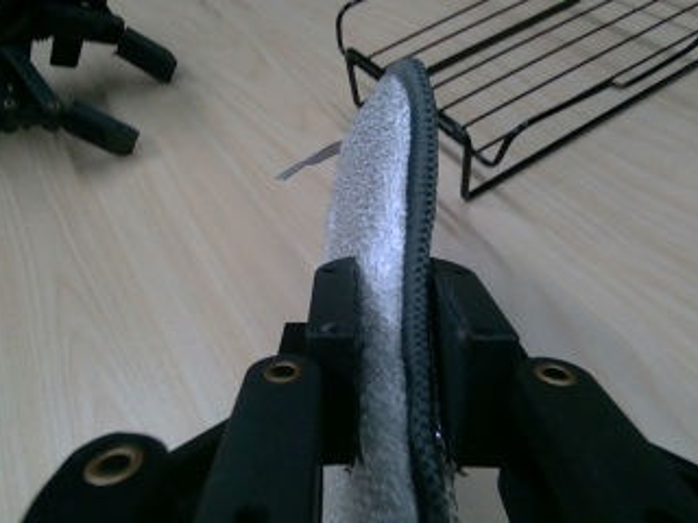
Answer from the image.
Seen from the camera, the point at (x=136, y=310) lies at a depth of 0.240 metres.
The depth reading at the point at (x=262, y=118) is 0.316 metres.
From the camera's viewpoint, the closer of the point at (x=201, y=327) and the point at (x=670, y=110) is the point at (x=201, y=327).
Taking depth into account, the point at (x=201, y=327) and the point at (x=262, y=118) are 0.156 metres apart.
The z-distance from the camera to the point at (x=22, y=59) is 0.278 metres.
